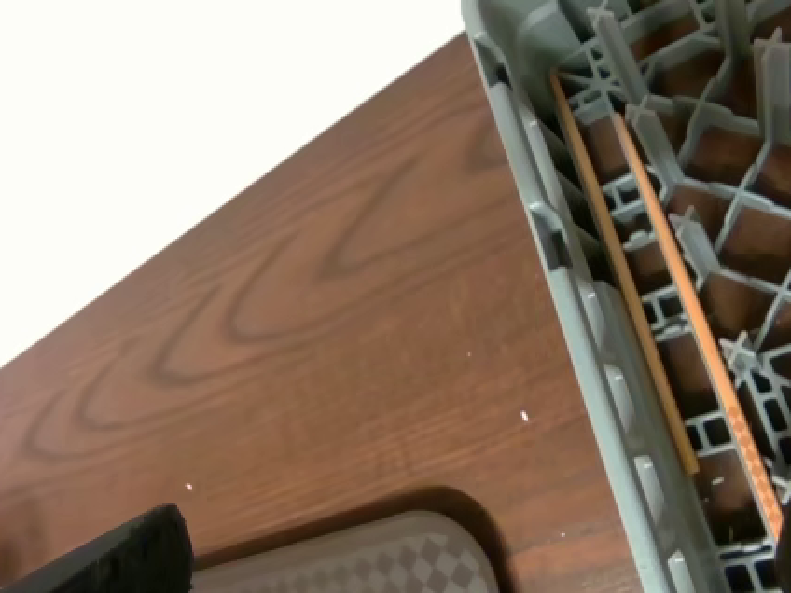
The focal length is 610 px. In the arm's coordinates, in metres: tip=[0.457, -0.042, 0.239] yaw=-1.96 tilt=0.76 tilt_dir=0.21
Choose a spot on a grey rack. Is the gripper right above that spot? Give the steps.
Grey rack: pixel (618, 45)
Where the gripper would land: (682, 481)
Error right in the image ≈ -0.013 m
Error up in the image ≈ 0.201 m
Image right, in the arm's axes = (cos(yaw), sin(yaw)) = (cos(-1.96), sin(-1.96)) = (-0.379, -0.925)
Image up, in the arm's axes = (-sin(yaw), cos(yaw)) = (0.925, -0.379)
Move = error right * image right + error up * image up = -0.013 * (-0.379, -0.925) + 0.201 * (0.925, -0.379) = (0.191, -0.064) m
New position = tip + move = (0.457, -0.042) + (0.191, -0.064) = (0.648, -0.106) m
Length of the move = sqrt(0.191^2 + (-0.064)^2) = 0.201 m
Lined up (within 0.02 m)? 0.201 >= 0.02, so no
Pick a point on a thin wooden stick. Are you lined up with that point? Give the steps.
Thin wooden stick: pixel (676, 427)
Where the gripper would land: (682, 481)
Error right in the image ≈ -0.004 m
Error up in the image ≈ 0.024 m
Image right, in the arm's axes = (cos(yaw), sin(yaw)) = (cos(-1.96), sin(-1.96)) = (-0.379, -0.925)
Image up, in the arm's axes = (-sin(yaw), cos(yaw)) = (0.925, -0.379)
Move = error right * image right + error up * image up = -0.004 * (-0.379, -0.925) + 0.024 * (0.925, -0.379) = (0.024, -0.005) m
New position = tip + move = (0.457, -0.042) + (0.024, -0.005) = (0.481, -0.047) m
Length of the move = sqrt(0.024^2 + (-0.005)^2) = 0.025 m
Lined up (within 0.02 m)? 0.025 >= 0.02, so no
